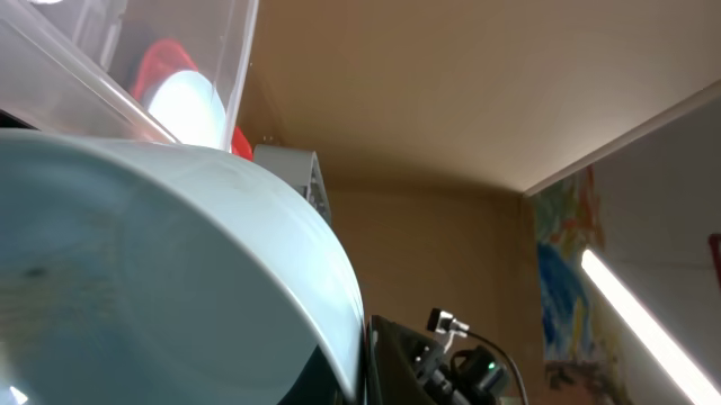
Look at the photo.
I'm wondering how far the surface at (555, 138) is from the surface at (523, 156).
a) 4.8 cm
b) 23.1 cm
c) 50.5 cm
d) 10.6 cm
d)

depth from camera for the surface at (43, 18)
a) 34.6 cm
b) 59.0 cm
c) 20.3 cm
c)

Camera distance of the surface at (393, 27)?
a) 52.0 cm
b) 89.6 cm
a)

When you look at this picture and think about how far things are from the camera, which would you say is nearer, the surface at (442, 149) or the surface at (541, 93)?
a) the surface at (442, 149)
b) the surface at (541, 93)
b)

What's the length of the vector from the surface at (442, 149) to the surface at (43, 18)?
a) 78.2 cm
b) 149.9 cm
c) 551.9 cm
d) 287.7 cm
a)

Taking 40 cm as the threshold, is the surface at (555, 138) beyond it from the camera?
a) No
b) Yes
b)

